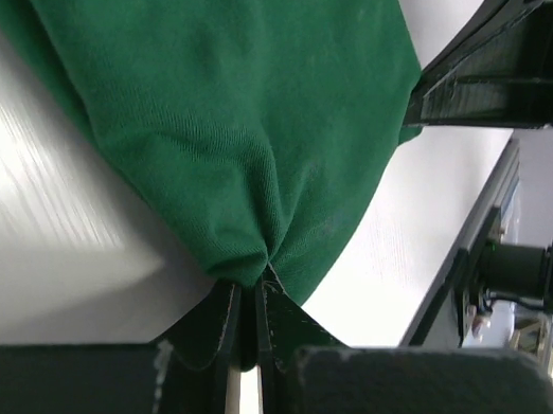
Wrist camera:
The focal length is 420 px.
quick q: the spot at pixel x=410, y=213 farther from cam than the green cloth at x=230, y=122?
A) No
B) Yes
B
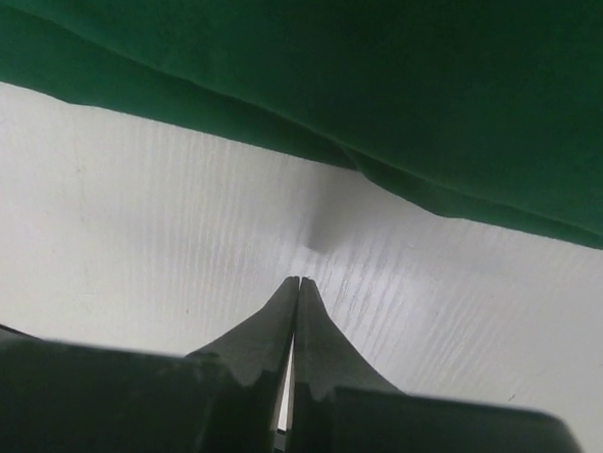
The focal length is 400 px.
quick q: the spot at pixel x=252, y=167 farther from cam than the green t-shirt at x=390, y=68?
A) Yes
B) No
A
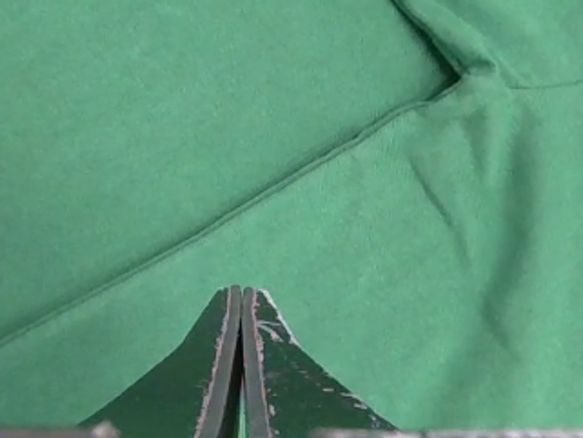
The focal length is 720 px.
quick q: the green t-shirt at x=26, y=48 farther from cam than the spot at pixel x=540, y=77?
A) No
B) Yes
A
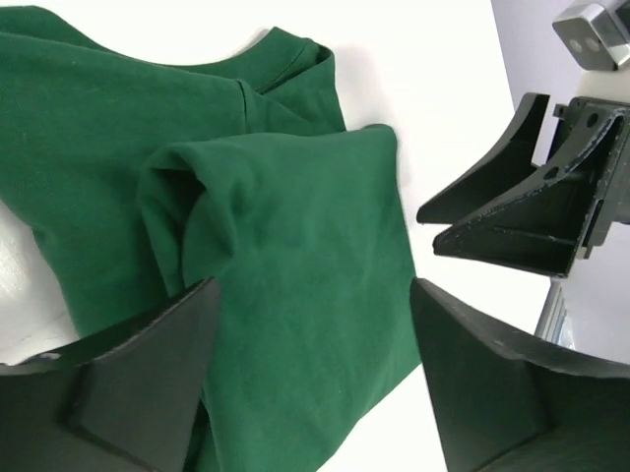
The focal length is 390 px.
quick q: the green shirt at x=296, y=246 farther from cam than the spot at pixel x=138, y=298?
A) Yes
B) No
A
